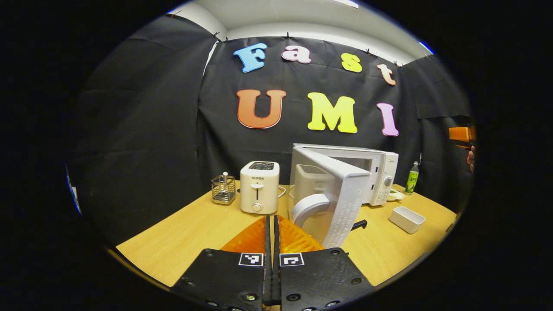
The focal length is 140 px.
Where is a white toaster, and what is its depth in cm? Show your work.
Pixel: (260, 173)
Edges: (240, 187), (278, 188)
Span in the image = √((278 - 240)² + (188 - 187)²) = 38 px
True span ≈ 11.1 cm
Distance = focal length · true span / span in the image = 140 · 11.1 / 38 = 40.9 cm
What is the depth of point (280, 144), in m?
0.807
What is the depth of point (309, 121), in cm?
79.3
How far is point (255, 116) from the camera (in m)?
0.792
